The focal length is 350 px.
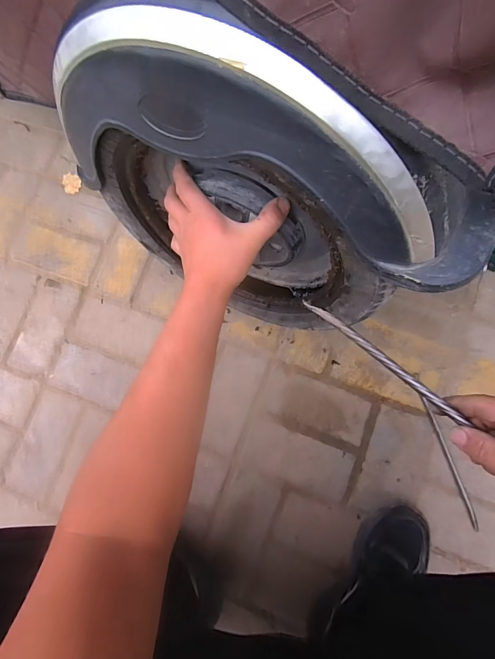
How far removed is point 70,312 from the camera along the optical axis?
0.689 m

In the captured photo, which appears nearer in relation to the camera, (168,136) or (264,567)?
(168,136)

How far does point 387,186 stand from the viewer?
23.2cm

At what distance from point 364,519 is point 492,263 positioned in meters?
0.471

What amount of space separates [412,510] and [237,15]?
629mm

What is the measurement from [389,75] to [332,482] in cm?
58.0

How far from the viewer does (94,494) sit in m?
0.242

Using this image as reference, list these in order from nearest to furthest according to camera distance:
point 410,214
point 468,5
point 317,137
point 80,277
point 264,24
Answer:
point 468,5 → point 264,24 → point 317,137 → point 410,214 → point 80,277

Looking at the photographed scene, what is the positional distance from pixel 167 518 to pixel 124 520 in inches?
1.36

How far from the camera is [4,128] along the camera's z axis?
767mm

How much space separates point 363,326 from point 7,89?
0.668 m

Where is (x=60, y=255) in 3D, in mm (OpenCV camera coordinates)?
(-380, -151, 707)

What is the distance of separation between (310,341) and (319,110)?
46.4cm

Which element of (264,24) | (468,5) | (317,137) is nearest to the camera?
(468,5)

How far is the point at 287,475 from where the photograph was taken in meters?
0.607

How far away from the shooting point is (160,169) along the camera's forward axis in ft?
1.361

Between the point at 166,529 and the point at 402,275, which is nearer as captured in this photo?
the point at 166,529

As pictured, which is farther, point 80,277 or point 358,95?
point 80,277

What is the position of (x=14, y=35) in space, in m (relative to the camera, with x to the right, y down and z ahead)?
(-0.266, -0.336, 0.399)

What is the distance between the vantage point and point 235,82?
0.208 m

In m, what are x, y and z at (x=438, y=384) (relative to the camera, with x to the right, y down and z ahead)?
(0.337, 0.098, 0.614)

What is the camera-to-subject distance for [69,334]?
2.233 feet

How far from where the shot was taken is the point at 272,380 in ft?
2.079
